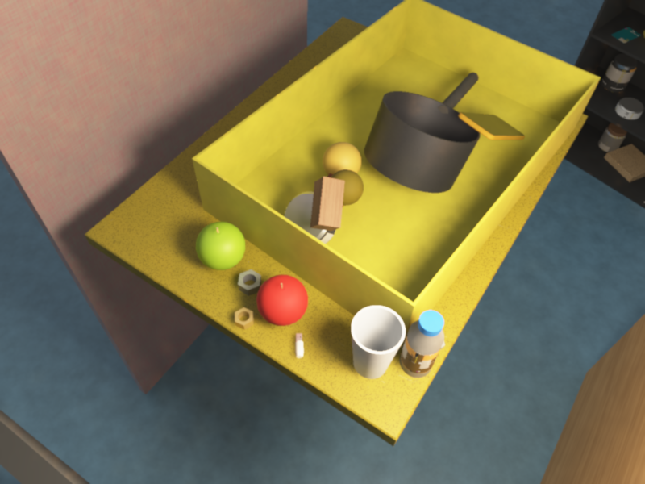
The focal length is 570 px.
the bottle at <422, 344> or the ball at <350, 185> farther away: The ball
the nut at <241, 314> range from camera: 82.4 cm
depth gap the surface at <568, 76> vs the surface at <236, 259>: 18.3 cm
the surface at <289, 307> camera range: 77.6 cm
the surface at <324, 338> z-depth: 81.3 cm
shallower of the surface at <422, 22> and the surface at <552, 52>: The surface at <422, 22>
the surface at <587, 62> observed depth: 202.0 cm
